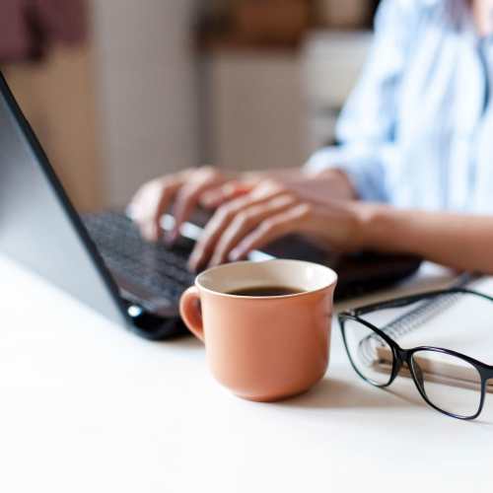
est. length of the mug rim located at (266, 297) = 8.7 cm
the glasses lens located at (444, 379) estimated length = 5.1 cm
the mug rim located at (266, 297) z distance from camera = 72.0 cm
